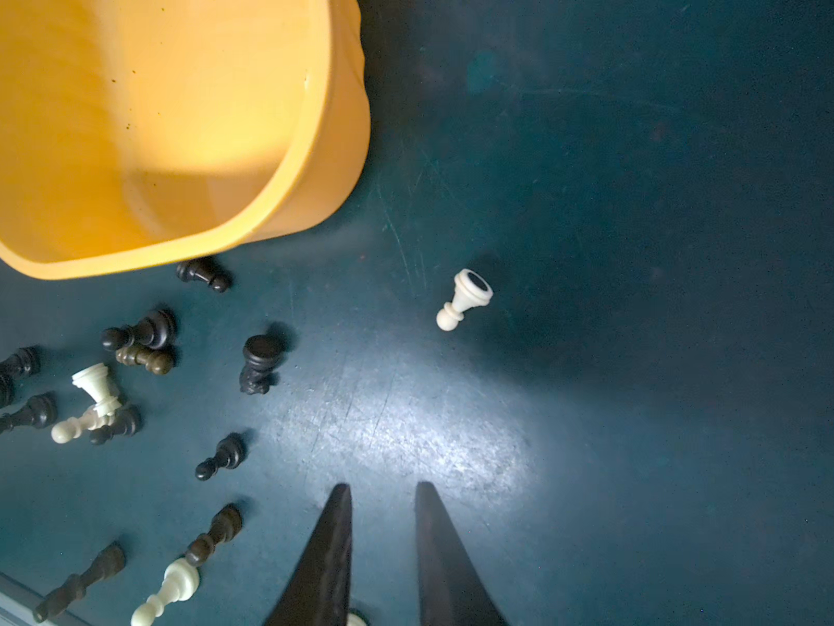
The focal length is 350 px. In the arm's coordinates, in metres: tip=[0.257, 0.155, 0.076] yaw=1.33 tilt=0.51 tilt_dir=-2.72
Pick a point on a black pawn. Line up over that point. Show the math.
Black pawn: pixel (232, 453)
Spot straight below the gripper: (421, 416)
Gap right in the image ~ -0.102 m
Gap up in the image ~ -0.029 m
Image right, in the arm's axes = (cos(yaw), sin(yaw)) = (cos(1.33), sin(1.33)) = (0.238, 0.971)
Image up, in the arm's axes = (-sin(yaw), cos(yaw)) = (-0.971, 0.238)
Move = gap right * image right + gap up * image up = -0.102 * (0.238, 0.971) + (-0.029) * (-0.971, 0.238) = (0.004, -0.106) m
New position = tip + move = (0.257, 0.155) + (0.004, -0.106) = (0.261, 0.049) m
Distance to move = sqrt(0.004**2 + (-0.106)**2) = 0.106 m
Already lined up (within 0.02 m)? 0.106 >= 0.02, so no
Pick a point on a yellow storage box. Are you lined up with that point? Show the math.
Yellow storage box: pixel (159, 131)
Spot straight below the gripper: (421, 416)
Gap right in the image ~ -0.140 m
Gap up in the image ~ 0.130 m
Image right, in the arm's axes = (cos(yaw), sin(yaw)) = (cos(1.33), sin(1.33)) = (0.238, 0.971)
Image up, in the arm's axes = (-sin(yaw), cos(yaw)) = (-0.971, 0.238)
Move = gap right * image right + gap up * image up = -0.140 * (0.238, 0.971) + 0.130 * (-0.971, 0.238) = (-0.160, -0.105) m
New position = tip + move = (0.257, 0.155) + (-0.160, -0.105) = (0.097, 0.050) m
Distance to move = sqrt((-0.160)**2 + (-0.105)**2) = 0.191 m
Lined up (within 0.02 m)? 0.191 >= 0.02, so no
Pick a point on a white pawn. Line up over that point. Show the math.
White pawn: pixel (471, 294)
Spot straight below the gripper: (421, 416)
Gap right in the image ~ 0.021 m
Gap up in the image ~ 0.054 m
Image right, in the arm's axes = (cos(yaw), sin(yaw)) = (cos(1.33), sin(1.33)) = (0.238, 0.971)
Image up, in the arm's axes = (-sin(yaw), cos(yaw)) = (-0.971, 0.238)
Move = gap right * image right + gap up * image up = 0.021 * (0.238, 0.971) + 0.054 * (-0.971, 0.238) = (-0.047, 0.033) m
New position = tip + move = (0.257, 0.155) + (-0.047, 0.033) = (0.210, 0.188) m
Distance to move = sqrt((-0.047)**2 + 0.033**2) = 0.057 m
Already lined up (within 0.02 m)? 0.057 >= 0.02, so no
